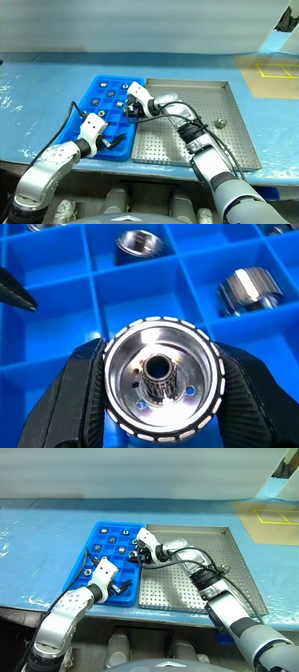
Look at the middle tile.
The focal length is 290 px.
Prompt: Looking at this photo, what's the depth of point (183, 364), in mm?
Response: 94 millimetres

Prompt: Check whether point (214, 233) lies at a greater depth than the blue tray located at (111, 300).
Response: yes

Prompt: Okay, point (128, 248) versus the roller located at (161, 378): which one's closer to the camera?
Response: the roller located at (161, 378)

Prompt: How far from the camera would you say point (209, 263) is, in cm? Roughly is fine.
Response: 18 centimetres

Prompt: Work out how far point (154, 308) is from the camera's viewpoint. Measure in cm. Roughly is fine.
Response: 19 centimetres

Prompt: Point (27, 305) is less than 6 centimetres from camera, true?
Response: no

